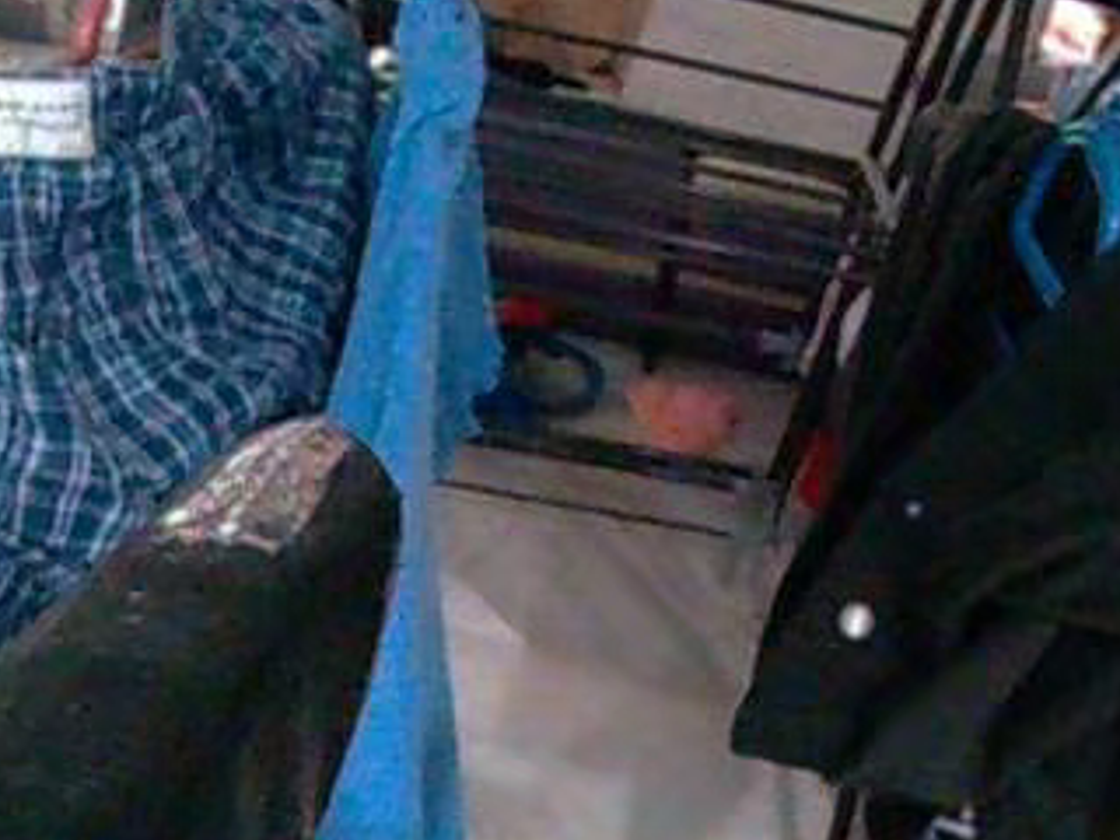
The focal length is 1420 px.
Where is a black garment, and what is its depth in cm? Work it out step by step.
Position in the image: (1006, 572)
Edge pixels: (937, 811), (1116, 251)
Size in pixels = sqrt((1116 - 937)^2 + (811 - 251)^2) = 588 px
Actual size ≈ 23.1 cm
Distance from the camera = focal length * actual size / size in pixels = 1420 * 23.1 / 588 = 55.8 cm
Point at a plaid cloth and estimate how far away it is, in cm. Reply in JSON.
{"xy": [50, 330], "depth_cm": 44.8}
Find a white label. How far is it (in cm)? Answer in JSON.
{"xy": [26, 117], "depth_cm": 44.0}
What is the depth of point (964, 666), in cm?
56.0
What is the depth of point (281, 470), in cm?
8.8
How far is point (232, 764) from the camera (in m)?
0.068
